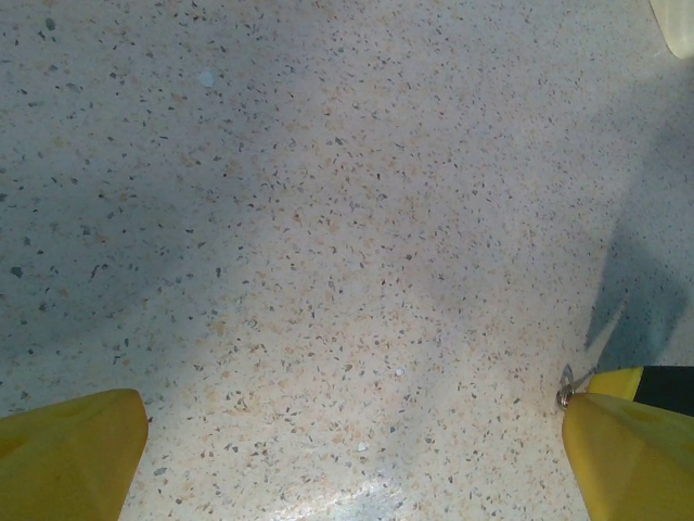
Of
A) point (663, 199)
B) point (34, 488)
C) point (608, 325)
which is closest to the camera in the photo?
point (34, 488)

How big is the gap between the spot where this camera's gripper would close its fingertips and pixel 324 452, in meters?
0.12

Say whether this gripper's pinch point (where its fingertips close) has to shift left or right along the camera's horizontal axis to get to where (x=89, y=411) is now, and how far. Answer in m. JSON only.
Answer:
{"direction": "left", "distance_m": 0.050}

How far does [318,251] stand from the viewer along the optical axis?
0.21 m

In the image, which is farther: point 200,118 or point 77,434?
point 200,118

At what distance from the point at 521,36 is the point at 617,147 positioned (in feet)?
0.42

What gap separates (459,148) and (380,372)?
0.15 meters

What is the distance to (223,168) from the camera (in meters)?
0.20

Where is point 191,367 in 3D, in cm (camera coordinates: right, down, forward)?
(-6.5, 4.5, 17.6)

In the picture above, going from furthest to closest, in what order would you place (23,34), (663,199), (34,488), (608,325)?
(663,199)
(608,325)
(23,34)
(34,488)

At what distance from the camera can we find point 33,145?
165 millimetres

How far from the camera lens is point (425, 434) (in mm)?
221

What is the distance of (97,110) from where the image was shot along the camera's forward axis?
17.8 centimetres

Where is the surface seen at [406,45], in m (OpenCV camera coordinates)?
(0.038, -0.137, 0.268)

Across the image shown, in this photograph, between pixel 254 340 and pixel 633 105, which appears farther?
pixel 633 105

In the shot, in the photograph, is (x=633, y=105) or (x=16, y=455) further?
(x=633, y=105)

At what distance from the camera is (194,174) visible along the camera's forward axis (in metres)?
0.19

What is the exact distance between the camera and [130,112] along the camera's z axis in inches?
7.24

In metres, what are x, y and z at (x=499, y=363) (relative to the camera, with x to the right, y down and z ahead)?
(0.092, 0.062, 0.253)

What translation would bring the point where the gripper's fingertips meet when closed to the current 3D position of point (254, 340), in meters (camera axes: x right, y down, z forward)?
(-0.043, 0.002, 0.097)

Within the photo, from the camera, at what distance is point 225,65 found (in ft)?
0.68

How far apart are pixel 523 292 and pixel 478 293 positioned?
0.127 feet

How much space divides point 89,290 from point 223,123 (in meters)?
0.10

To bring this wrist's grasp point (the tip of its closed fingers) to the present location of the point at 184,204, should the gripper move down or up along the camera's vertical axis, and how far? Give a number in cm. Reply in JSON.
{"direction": "up", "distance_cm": 5.9}

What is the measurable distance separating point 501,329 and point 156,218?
0.663ft

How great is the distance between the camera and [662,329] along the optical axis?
33.8cm

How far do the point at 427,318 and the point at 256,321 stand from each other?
0.316 feet
